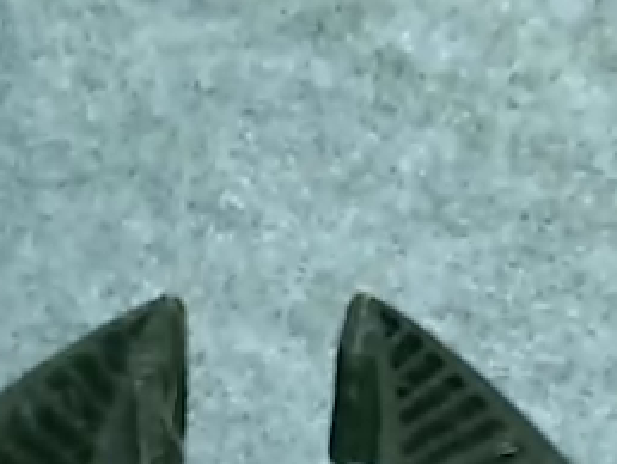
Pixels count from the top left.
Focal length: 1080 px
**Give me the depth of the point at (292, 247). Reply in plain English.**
0.155 m, roughly.

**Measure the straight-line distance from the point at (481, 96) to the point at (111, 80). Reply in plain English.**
I'd say 0.054 m.

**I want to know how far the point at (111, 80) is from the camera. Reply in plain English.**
Close to 0.150 m.

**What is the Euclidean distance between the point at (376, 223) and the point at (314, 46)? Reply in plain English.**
Around 0.027 m, point to point.

